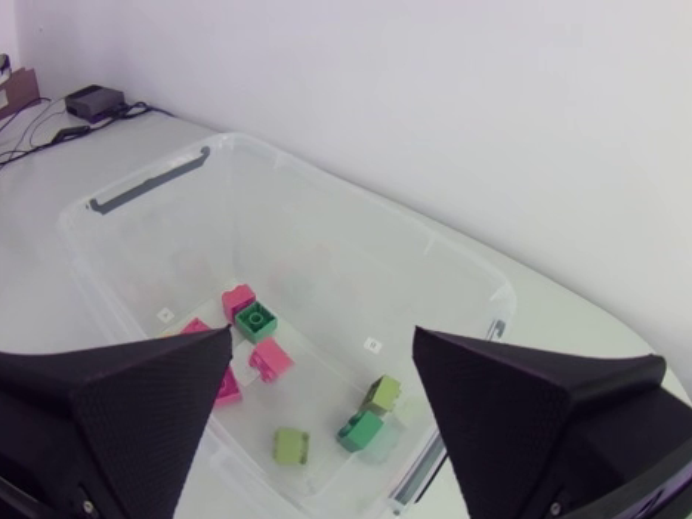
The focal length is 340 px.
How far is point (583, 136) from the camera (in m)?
0.334
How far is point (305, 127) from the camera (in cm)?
57.7
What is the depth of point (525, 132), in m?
0.382
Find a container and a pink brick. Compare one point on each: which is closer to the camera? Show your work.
Container: at (226, 216), depth ≈ 33.5 cm
Pink brick: at (269, 360), depth ≈ 29.9 cm
Depths: 29.9 < 33.5
Answer: pink brick
